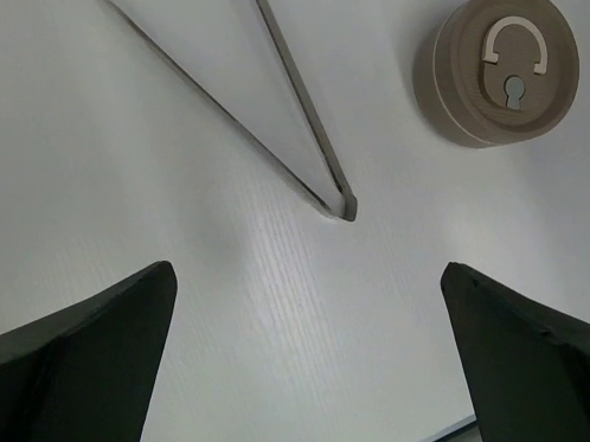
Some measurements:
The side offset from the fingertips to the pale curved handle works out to 5.7 inches right.
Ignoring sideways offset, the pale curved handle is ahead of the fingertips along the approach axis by 9.8 inches.
